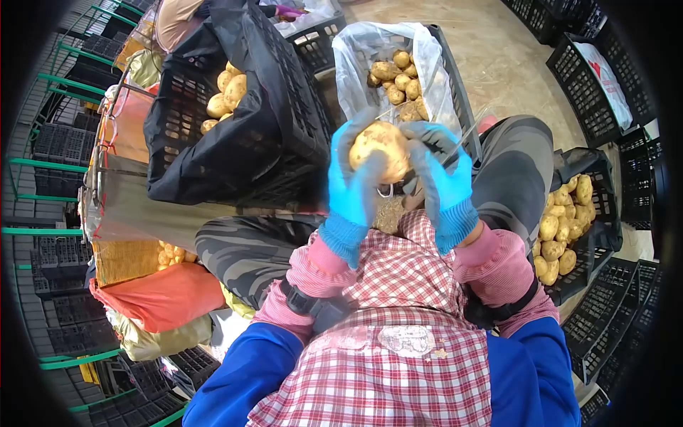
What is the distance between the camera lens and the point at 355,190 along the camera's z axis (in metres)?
0.233

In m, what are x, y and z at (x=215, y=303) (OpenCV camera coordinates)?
(-0.573, 0.449, 0.869)

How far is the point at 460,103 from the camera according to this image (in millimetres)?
447

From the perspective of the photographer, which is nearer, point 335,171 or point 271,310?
point 335,171

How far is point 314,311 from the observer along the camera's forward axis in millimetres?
301

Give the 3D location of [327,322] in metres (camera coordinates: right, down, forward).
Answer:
(-0.012, 0.166, 0.293)

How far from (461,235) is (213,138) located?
36.2 cm

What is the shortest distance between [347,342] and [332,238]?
0.126 meters

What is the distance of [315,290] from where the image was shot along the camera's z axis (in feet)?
0.956

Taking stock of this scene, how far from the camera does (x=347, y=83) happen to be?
527mm

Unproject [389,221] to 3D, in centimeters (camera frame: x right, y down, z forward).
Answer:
(18.5, 3.9, 72.8)

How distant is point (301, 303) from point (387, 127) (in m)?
0.258

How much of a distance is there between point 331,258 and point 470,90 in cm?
83.8

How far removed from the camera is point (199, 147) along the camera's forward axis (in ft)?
0.953

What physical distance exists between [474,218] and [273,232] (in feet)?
1.385

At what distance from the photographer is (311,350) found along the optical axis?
0.212 meters

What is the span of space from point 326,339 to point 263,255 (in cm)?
26.6

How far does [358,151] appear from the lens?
0.232 m

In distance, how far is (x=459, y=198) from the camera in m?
0.218
